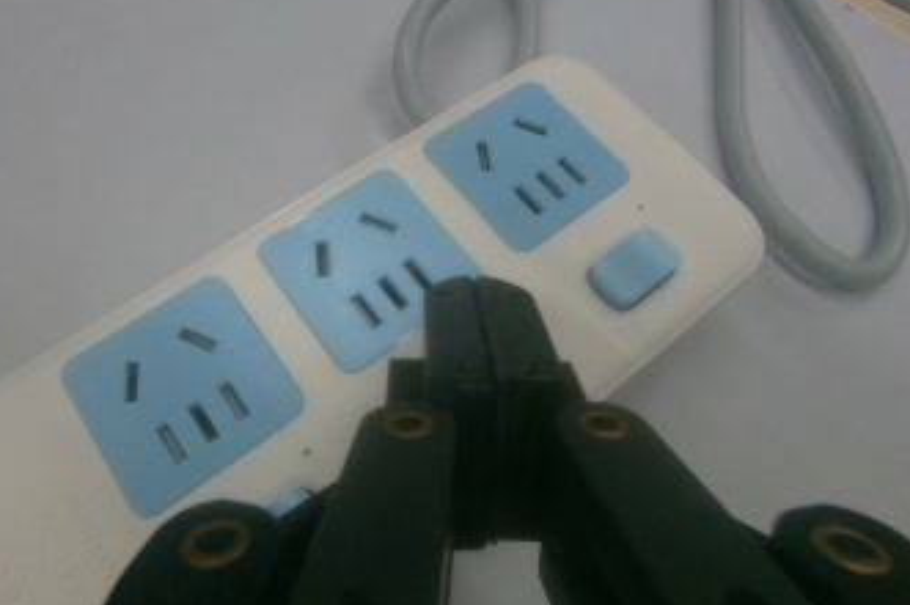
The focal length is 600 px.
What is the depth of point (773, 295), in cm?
15.3
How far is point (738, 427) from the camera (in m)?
0.139
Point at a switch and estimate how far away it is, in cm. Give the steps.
Location: (630, 270)
Edges: (614, 245), (651, 290)
Apparent size = √((651 - 614)² + (290 - 245)²) = 58 px
Real size ≈ 1.1 cm
Distance from the camera = focal length × real size / apparent size = 600 × 1.1 / 58 = 11.4 cm
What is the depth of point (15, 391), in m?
0.109
